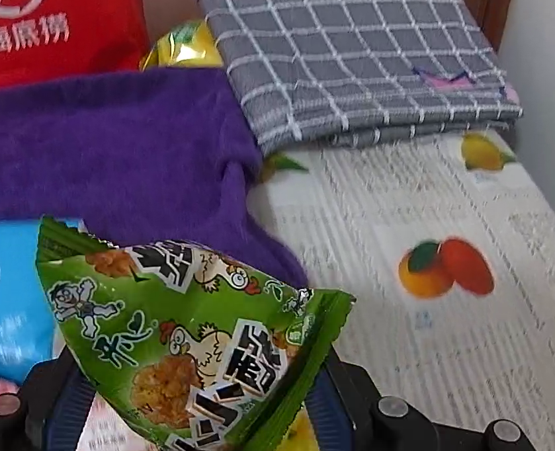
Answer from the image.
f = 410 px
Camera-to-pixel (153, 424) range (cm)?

8.1

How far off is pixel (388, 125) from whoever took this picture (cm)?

35.0

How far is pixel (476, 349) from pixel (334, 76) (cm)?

26.6

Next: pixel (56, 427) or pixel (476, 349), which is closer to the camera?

pixel (56, 427)

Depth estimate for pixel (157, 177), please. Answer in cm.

30.8

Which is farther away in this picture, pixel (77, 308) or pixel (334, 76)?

pixel (334, 76)

